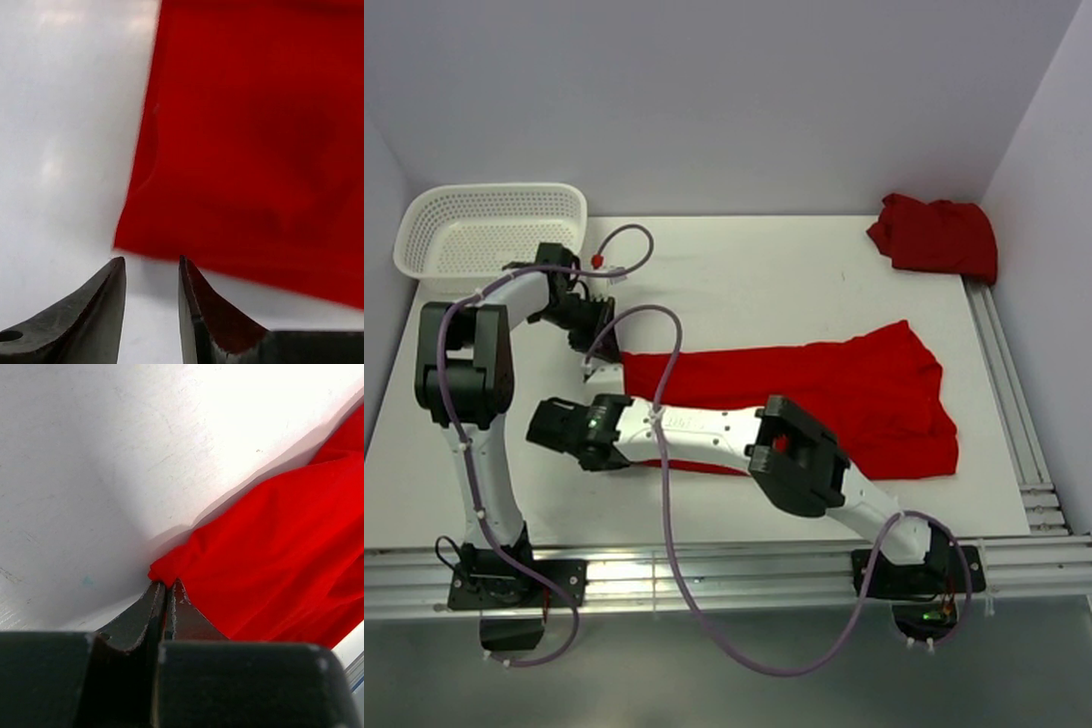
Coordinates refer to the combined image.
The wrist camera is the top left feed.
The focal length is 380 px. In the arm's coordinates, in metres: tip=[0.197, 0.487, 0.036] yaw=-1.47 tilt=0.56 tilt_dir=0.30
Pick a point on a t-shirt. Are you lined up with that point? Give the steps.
T-shirt: at (301, 137)
Going straight down, the gripper lands at: (156, 255)
Gap right in the image ≈ 0.054 m
Gap up in the image ≈ 0.051 m
Image right, in the arm's axes = (cos(yaw), sin(yaw)) = (cos(-1.47), sin(-1.47)) = (0.101, -0.995)
Image up, in the arm's axes = (-sin(yaw), cos(yaw)) = (0.995, 0.101)
Move = gap right · image right + gap up · image up = 0.054 · (0.101, -0.995) + 0.051 · (0.995, 0.101) = (0.056, -0.049) m
New position = tip + move = (0.197, 0.487) + (0.056, -0.049) = (0.253, 0.438) m
Distance to move = √(0.056² + (-0.049)²) = 0.074 m
Lined up (within 0.02 m)? 0.074 ≥ 0.02, so no
